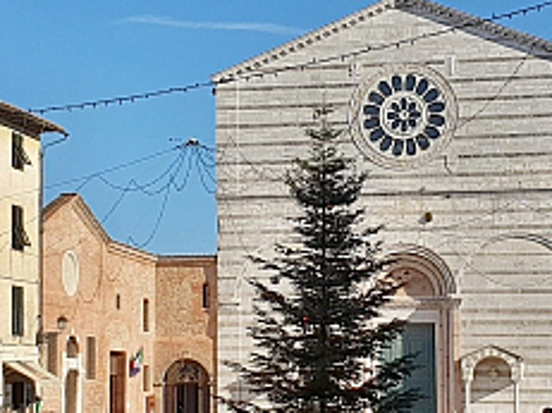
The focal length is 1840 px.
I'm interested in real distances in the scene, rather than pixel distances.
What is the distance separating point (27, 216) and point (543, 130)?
707 inches

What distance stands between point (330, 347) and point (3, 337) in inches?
1139

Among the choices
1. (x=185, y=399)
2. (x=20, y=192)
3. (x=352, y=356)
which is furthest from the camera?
(x=185, y=399)

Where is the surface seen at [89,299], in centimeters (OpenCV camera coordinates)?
(-672, 337, 6750)

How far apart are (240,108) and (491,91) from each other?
9.22 m

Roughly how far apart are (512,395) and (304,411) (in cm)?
3204

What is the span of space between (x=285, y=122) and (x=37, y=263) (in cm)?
1021

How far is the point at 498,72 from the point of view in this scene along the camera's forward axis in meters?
64.7

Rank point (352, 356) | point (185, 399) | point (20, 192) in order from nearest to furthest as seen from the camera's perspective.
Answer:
point (352, 356) → point (20, 192) → point (185, 399)

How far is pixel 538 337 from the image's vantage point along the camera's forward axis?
208 feet

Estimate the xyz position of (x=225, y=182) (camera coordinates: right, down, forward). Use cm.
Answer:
(-181, -87, 6708)

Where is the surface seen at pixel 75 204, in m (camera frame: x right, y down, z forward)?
(-7.25, -0.10, 67.45)

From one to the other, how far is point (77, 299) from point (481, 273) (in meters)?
14.5

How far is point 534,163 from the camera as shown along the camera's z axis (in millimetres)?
64045

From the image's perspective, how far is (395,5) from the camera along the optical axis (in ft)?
217

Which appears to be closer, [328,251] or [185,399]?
[328,251]

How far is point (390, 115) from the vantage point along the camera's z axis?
215 feet

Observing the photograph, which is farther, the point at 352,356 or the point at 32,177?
the point at 32,177

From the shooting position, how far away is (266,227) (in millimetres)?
66448

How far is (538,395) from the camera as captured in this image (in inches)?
2493

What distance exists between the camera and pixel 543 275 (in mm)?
63814

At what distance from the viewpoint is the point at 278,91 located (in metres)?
66.8
